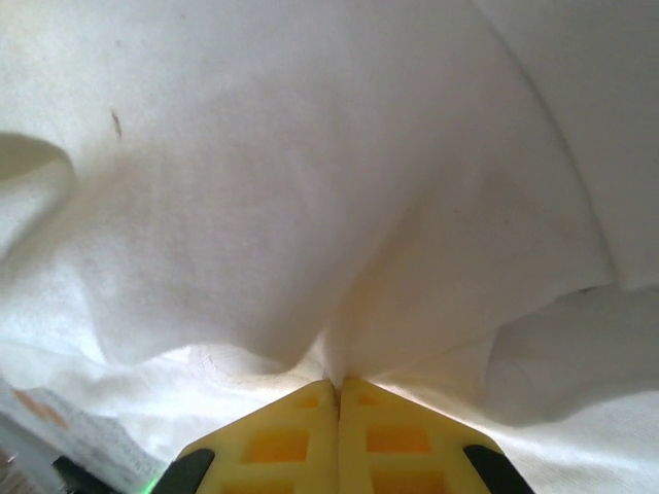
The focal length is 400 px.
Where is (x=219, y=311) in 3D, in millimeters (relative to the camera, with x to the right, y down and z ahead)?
(-29, 17, 103)

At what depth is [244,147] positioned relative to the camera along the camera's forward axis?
77 millimetres

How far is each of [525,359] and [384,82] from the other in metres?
0.056

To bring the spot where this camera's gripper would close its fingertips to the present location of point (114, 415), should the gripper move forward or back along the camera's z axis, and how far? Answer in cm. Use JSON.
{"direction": "forward", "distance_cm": 9.4}

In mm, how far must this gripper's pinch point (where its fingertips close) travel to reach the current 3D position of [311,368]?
14

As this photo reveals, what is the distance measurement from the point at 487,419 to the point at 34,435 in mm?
461

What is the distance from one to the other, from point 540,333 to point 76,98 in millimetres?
110

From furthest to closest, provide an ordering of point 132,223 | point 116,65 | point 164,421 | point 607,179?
point 164,421 > point 132,223 > point 116,65 > point 607,179

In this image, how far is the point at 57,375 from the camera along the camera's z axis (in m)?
0.194

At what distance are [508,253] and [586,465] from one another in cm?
5.4

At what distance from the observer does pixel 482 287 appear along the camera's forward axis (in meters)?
0.071

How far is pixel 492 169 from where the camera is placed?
0.062 meters

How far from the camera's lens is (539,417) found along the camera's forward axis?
0.258ft

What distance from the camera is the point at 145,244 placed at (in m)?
0.103

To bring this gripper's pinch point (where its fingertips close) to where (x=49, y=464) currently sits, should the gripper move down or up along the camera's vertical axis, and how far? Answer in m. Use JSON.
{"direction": "down", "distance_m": 0.191}

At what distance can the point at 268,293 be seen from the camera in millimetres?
94

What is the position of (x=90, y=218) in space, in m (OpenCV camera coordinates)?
(-0.065, -0.008, 0.107)

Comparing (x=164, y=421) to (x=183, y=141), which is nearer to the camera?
(x=183, y=141)

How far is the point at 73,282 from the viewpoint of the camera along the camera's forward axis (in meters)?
0.116

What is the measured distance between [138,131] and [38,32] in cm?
2.9

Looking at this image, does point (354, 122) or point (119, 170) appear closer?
point (354, 122)

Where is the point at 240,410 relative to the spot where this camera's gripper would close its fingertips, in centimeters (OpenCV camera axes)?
(-3.2, 1.9, 4.0)

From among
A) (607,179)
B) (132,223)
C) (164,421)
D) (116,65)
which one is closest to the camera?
(607,179)

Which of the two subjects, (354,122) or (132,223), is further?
(132,223)

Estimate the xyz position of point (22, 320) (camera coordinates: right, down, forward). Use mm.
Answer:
(-97, 23, 124)

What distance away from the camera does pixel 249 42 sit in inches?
2.61
